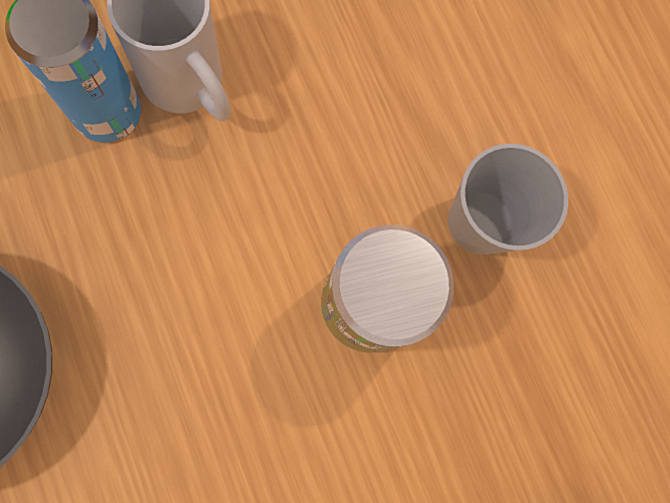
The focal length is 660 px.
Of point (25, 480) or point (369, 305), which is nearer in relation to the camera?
point (369, 305)

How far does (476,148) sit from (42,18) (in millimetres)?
326

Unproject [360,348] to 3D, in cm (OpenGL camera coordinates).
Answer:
(1.8, -6.8, -46.1)

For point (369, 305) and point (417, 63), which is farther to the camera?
point (417, 63)

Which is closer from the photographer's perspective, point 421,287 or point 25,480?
point 421,287

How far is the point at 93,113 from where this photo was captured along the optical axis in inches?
17.61

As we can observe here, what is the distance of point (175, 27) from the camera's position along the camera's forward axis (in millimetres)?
507

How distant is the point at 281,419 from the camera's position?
1.571 ft

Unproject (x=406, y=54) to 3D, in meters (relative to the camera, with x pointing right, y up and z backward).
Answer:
(0.059, 0.162, -0.542)

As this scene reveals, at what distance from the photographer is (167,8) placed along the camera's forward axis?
0.481 m

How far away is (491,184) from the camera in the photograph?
50.5 cm

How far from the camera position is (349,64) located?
0.536 metres

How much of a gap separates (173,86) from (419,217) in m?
0.208

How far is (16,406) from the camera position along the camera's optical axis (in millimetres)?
454

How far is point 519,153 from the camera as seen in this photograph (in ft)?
1.500

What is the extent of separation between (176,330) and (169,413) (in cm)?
5.9

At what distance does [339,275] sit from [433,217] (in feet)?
0.501
